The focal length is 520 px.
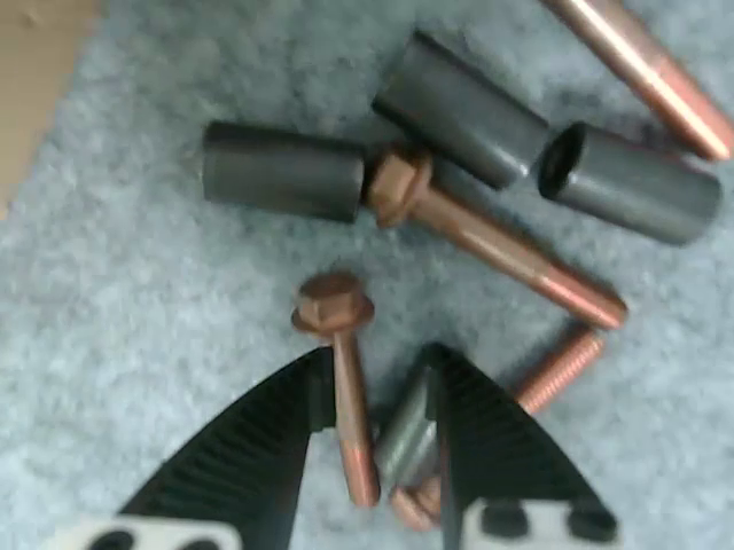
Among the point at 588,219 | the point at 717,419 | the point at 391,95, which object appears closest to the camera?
the point at 391,95

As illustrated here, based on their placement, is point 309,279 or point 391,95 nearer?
point 391,95

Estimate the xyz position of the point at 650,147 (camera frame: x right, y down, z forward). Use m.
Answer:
(0.063, -0.028, 0.115)

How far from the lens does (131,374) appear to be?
14.6cm

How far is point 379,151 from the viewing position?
0.404 ft

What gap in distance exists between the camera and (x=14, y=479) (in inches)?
6.31

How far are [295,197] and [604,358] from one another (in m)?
0.10

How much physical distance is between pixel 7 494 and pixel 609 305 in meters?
0.19

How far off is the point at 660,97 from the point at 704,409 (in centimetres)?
9.4

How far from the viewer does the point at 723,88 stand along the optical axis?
0.12 metres

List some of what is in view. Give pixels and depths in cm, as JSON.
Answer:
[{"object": "grey sleeve", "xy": [403, 441], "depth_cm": 13.6}, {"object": "dark sleeve", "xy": [284, 173], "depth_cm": 11.0}, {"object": "copper bolt", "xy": [348, 400], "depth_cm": 13.8}]

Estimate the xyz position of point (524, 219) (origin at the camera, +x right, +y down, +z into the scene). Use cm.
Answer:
(4.0, -1.4, 12.9)

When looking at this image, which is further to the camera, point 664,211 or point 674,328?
point 674,328

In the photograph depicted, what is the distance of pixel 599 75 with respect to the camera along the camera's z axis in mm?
117

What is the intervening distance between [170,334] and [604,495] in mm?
140

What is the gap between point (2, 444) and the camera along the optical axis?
0.510ft

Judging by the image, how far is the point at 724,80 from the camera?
11.7cm

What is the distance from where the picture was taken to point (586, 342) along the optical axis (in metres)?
0.14
